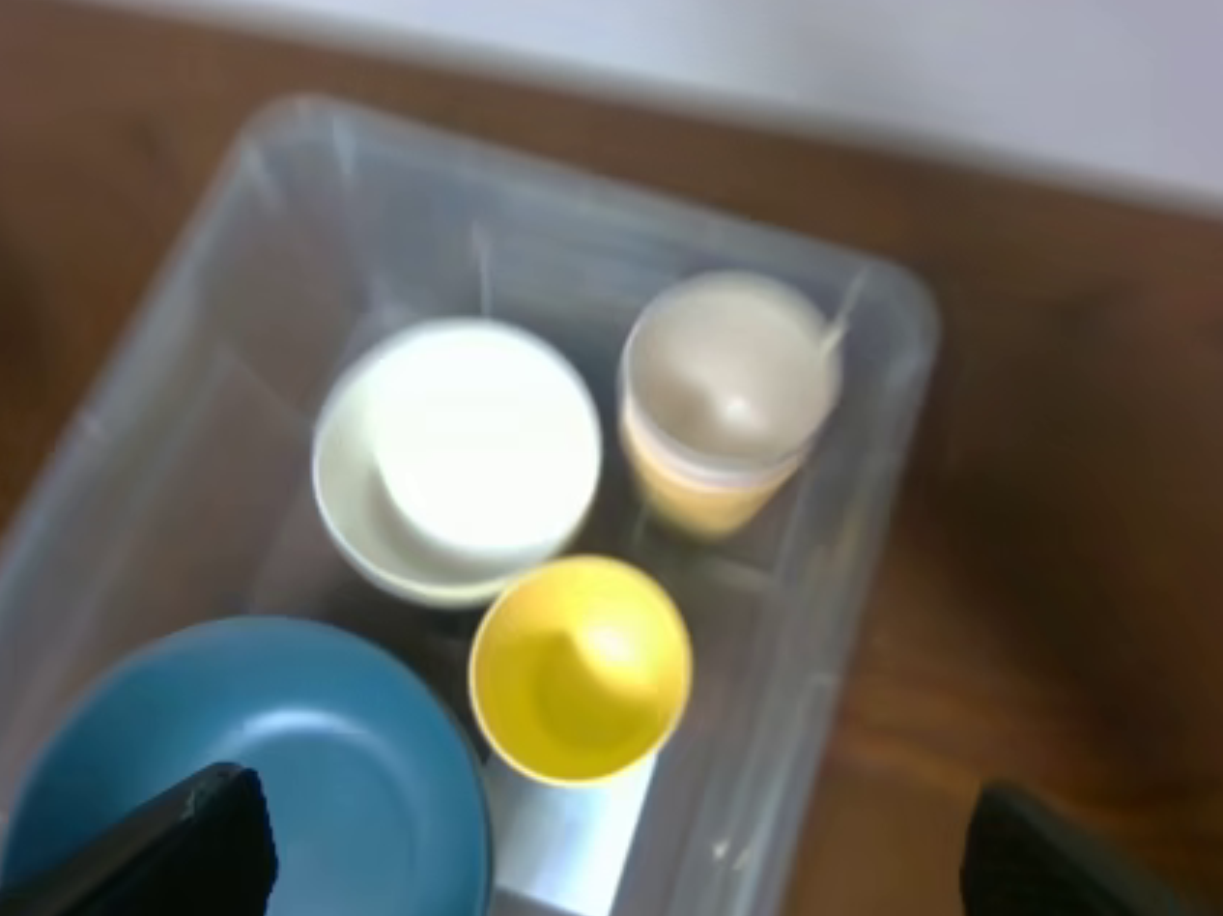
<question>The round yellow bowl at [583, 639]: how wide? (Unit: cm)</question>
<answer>7.8 centimeters</answer>
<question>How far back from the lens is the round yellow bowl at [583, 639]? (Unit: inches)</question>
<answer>13.2 inches</answer>
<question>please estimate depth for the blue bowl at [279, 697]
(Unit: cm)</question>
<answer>37.8 centimeters</answer>
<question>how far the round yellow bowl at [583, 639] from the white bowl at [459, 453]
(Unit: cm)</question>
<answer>11.6 centimeters</answer>
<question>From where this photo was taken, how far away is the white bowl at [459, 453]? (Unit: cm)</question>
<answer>41.0 centimeters</answer>
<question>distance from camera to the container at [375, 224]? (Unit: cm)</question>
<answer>41.1 centimeters</answer>
